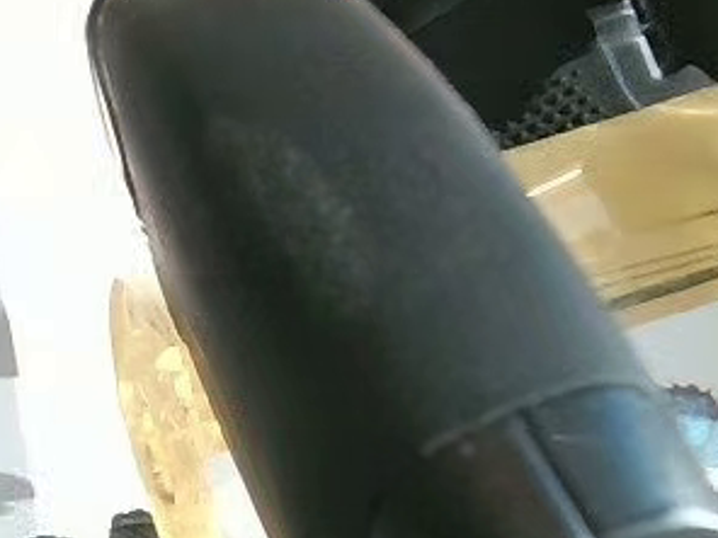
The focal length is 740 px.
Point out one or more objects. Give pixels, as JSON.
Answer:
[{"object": "bottle", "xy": [187, 512]}]

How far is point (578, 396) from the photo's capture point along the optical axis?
0.053m

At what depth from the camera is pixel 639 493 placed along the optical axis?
0.051 meters

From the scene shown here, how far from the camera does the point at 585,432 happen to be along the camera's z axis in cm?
5.2

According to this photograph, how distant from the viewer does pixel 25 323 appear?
23.3 cm
